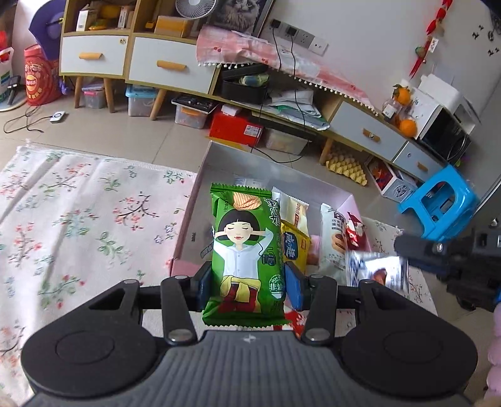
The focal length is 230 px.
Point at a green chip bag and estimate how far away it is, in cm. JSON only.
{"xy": [247, 266], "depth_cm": 13.5}
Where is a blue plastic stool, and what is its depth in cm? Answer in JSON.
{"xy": [441, 225], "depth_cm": 95.6}
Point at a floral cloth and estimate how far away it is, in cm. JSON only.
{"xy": [86, 222], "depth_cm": 21.6}
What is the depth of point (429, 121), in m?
0.874
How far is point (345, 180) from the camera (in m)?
1.183
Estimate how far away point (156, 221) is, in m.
0.254
